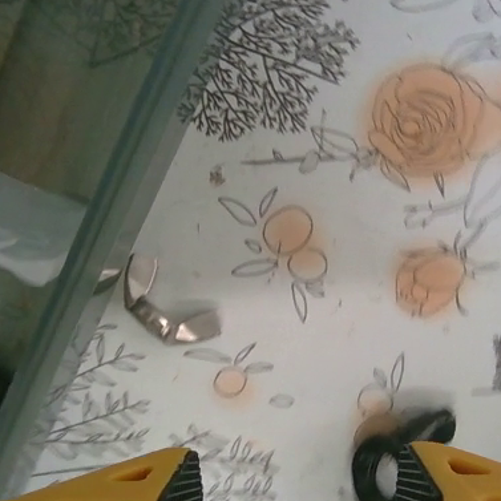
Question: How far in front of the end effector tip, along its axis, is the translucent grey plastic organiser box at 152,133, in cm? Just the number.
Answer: 1.2

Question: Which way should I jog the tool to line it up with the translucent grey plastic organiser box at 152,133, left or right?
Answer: left

